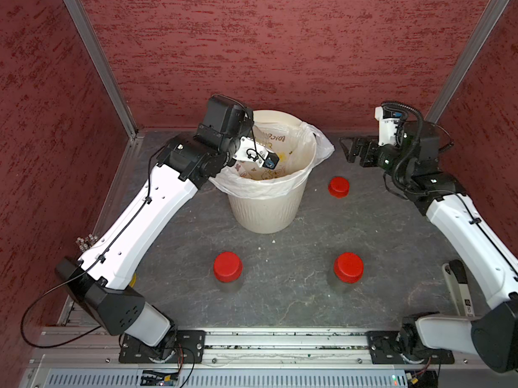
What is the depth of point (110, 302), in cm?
40.2
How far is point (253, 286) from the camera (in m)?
0.85
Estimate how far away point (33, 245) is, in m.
0.74
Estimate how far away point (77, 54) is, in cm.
92.3
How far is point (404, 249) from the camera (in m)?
0.93
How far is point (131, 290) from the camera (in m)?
0.47
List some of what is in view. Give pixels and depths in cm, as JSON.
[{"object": "right red lid jar", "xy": [349, 266], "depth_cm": 77.0}, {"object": "cream plastic trash bin", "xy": [273, 215], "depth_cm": 84.9}, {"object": "left red lid jar", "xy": [228, 267], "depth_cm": 76.0}]
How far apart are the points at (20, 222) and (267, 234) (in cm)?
62.9
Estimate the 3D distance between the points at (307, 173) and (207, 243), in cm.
40.4
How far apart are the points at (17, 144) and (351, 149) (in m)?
0.76
